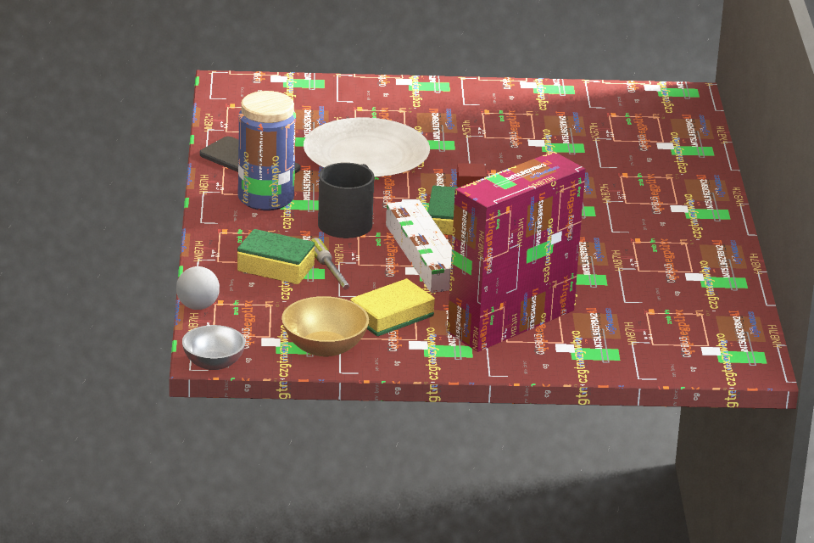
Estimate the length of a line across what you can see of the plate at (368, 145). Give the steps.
Physical size: about 17.9 cm
Edge pixels: (308, 134), (426, 156)
Size in the image = sqrt((426 - 308)^2 + (156 - 134)^2) = 120 px
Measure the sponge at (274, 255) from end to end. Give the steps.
Physical size: about 10.4 cm
Edge pixels: (237, 248), (313, 264)
Size in the image = sqrt((313 - 237)^2 + (264 - 248)^2) = 78 px
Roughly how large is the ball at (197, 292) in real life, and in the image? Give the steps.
Physical size: about 5.5 cm
Edge pixels: (197, 266), (197, 309)
Size in the image = 309 - 266 = 43 px
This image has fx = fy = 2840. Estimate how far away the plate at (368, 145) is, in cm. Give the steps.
Distance from the camera = focal length * physical size / size in the image = 2840 * 17.9 / 120 = 423.6 cm
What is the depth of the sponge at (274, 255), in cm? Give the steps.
Distance from the camera = focal length * physical size / size in the image = 2840 * 10.4 / 78 = 378.7 cm
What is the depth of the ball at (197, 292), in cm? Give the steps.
Distance from the camera = focal length * physical size / size in the image = 2840 * 5.5 / 43 = 363.3 cm
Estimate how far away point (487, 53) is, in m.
6.07
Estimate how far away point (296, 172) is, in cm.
406.8
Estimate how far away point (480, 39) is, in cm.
613.4
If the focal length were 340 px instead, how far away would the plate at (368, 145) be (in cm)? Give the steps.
Distance from the camera = focal length * physical size / size in the image = 340 * 17.9 / 120 = 50.7 cm
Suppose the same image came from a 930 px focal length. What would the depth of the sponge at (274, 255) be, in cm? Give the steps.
Distance from the camera = focal length * physical size / size in the image = 930 * 10.4 / 78 = 124.0 cm
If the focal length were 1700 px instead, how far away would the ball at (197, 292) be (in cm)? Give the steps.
Distance from the camera = focal length * physical size / size in the image = 1700 * 5.5 / 43 = 217.4 cm
